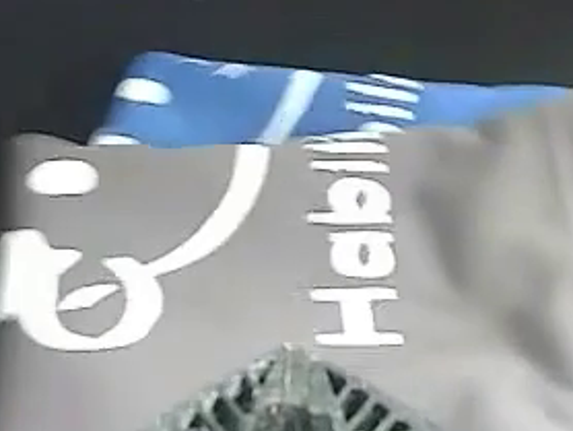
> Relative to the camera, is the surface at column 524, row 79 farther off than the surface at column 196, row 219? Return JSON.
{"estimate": true}
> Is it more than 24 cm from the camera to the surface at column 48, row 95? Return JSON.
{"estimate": true}
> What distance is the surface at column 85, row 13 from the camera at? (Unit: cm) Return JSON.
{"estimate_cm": 38.3}
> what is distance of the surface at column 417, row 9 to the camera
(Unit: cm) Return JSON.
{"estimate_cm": 39.1}
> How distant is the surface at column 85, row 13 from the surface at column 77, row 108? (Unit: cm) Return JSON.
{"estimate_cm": 4.2}
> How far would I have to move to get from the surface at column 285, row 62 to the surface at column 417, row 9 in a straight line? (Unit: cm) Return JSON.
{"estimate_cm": 6.1}
